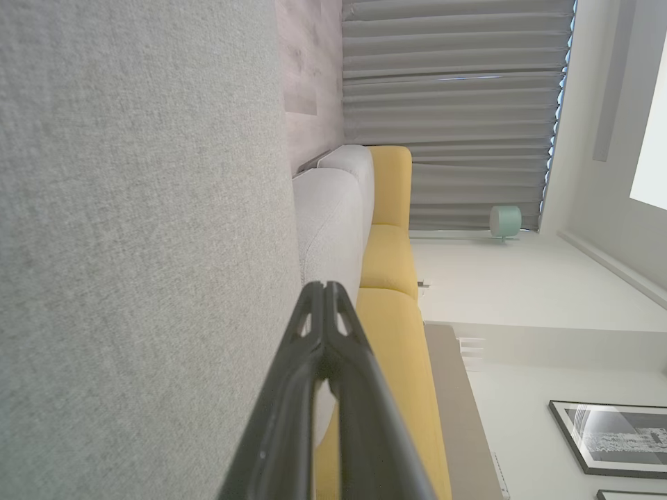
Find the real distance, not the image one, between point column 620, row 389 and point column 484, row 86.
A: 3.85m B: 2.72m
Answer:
B
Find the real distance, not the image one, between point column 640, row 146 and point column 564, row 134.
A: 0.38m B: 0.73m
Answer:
B
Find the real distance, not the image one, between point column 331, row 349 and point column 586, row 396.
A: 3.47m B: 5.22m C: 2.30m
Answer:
C
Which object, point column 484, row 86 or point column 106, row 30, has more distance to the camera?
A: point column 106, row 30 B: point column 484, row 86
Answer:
B
